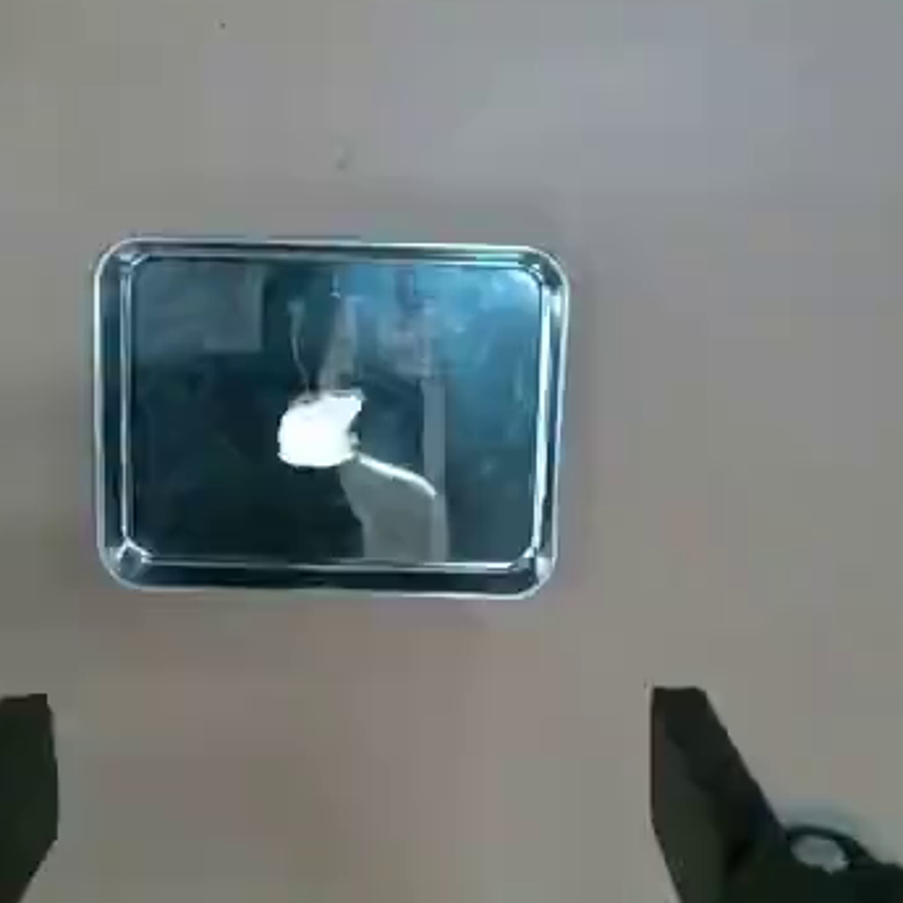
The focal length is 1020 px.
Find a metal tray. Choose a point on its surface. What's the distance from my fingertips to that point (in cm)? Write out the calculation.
Where the fingertips would meet: pixel (361, 697), depth ≈ 15.6 cm
Metal tray: pixel (331, 420), depth ≈ 59.0 cm
Forward = object depth − fingertip depth = 59.0 − 15.6 = 43.4 cm
Right of the fingertips ≈ -4.1 cm
Down from the fingertips ≈ -0.9 cm
Distance = √(forward² + right² + down²) = √(43.4² + (-4.1)² + (-0.9)²) = 43.6 cm
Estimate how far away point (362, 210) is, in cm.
58.1
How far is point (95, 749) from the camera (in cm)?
61.7
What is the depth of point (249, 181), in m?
0.579
